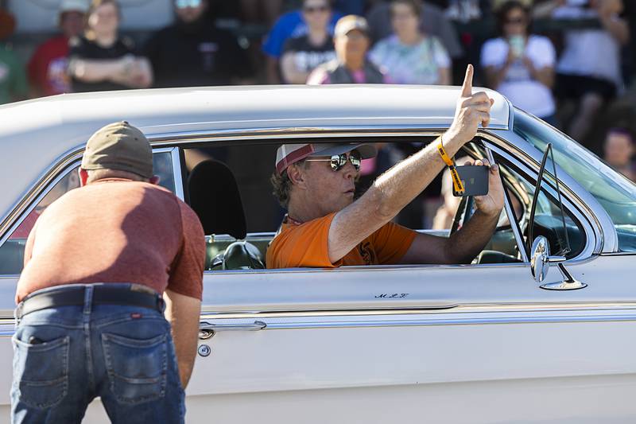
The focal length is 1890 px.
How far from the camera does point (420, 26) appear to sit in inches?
640

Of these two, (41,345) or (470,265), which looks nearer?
(41,345)

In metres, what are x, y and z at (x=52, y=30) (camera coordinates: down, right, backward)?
(-1.73, -2.54, -18.09)

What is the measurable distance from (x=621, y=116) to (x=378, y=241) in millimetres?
9509

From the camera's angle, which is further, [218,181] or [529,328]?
[218,181]

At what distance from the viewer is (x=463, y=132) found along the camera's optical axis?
6731 millimetres

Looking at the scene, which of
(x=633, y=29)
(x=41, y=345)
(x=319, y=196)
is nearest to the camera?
(x=41, y=345)

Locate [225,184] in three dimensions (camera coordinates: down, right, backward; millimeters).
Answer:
(-115, -394, -8058)

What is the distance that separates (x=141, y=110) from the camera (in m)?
7.15

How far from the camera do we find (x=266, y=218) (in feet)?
50.6

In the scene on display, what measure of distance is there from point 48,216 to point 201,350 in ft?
3.25

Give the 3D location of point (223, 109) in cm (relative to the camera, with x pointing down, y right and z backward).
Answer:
(-39, -36, -719)

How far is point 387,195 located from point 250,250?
145 centimetres

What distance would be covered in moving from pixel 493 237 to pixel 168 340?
356 cm

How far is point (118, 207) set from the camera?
5.66 meters

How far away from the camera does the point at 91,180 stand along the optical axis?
238 inches

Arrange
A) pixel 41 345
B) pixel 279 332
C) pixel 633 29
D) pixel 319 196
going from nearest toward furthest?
pixel 41 345 → pixel 279 332 → pixel 319 196 → pixel 633 29

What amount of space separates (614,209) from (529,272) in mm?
520

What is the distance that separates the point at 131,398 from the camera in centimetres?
539

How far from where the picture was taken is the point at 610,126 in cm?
1747

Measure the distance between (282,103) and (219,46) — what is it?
28.6 feet

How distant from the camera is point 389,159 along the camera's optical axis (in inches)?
583

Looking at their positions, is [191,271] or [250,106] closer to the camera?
[191,271]
